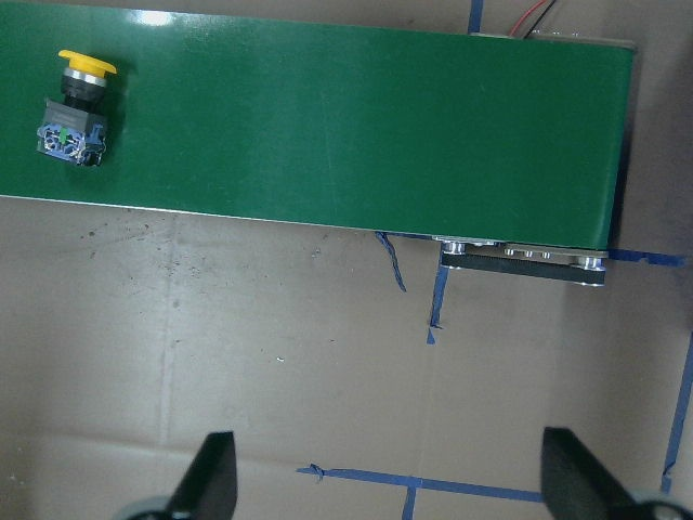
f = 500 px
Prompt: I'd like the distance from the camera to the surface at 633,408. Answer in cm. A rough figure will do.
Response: Approximately 47 cm.

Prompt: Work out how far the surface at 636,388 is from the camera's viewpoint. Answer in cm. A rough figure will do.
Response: 47 cm from the camera.

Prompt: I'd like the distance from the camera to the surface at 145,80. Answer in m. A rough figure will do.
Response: It's about 0.39 m away.

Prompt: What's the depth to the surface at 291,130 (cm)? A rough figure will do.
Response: Its depth is about 38 cm.

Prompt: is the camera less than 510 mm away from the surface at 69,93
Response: yes

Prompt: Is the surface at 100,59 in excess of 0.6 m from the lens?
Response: no

